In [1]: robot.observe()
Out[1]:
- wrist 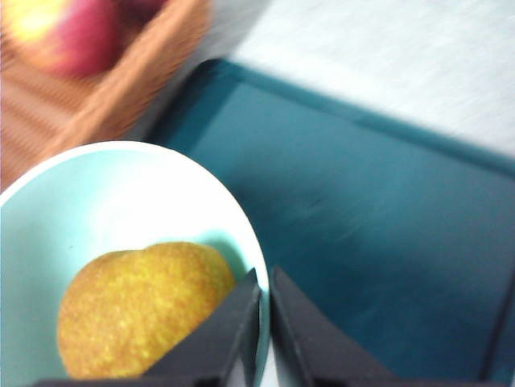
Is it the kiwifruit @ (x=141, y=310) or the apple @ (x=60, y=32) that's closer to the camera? the kiwifruit
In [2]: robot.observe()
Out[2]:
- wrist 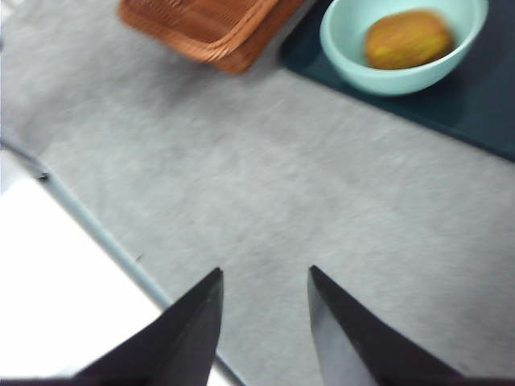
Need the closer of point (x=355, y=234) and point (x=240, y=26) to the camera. point (x=355, y=234)
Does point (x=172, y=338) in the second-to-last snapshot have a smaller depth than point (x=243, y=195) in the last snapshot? yes
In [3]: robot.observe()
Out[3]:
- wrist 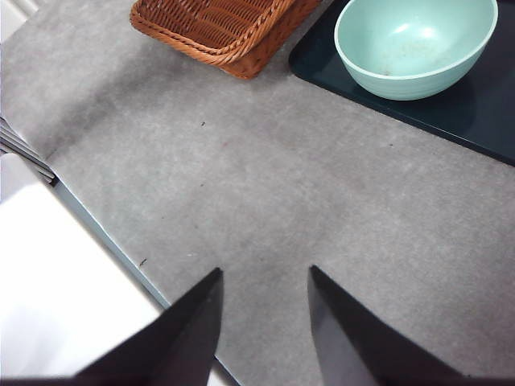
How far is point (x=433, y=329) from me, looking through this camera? ~244 mm
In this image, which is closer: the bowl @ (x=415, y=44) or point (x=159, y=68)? the bowl @ (x=415, y=44)
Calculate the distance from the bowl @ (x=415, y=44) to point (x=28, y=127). ~494 mm
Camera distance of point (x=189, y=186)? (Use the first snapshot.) ~147 mm
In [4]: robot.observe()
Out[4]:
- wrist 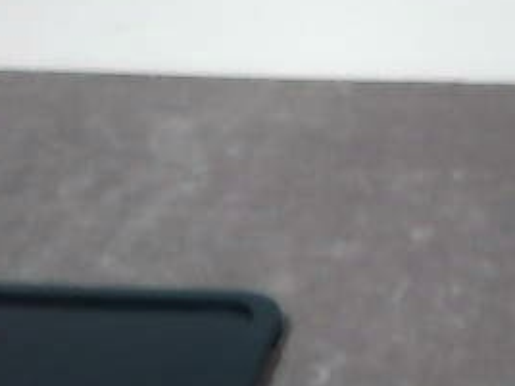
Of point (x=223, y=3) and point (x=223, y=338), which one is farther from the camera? point (x=223, y=3)
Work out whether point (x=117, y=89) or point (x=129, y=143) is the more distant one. point (x=117, y=89)
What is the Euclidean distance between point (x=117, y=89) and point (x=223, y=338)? ~388 mm
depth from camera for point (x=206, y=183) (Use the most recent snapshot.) ~547 mm
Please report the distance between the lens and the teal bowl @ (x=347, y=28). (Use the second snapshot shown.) ~330 mm
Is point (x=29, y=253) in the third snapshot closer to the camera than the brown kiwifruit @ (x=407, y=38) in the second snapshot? no
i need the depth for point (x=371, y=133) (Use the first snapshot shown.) ~249 mm
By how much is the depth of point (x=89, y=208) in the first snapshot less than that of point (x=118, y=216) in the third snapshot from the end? 211 mm
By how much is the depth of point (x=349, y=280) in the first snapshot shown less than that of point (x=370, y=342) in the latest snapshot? 158 mm
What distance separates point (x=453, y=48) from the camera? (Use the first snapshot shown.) ~270 mm
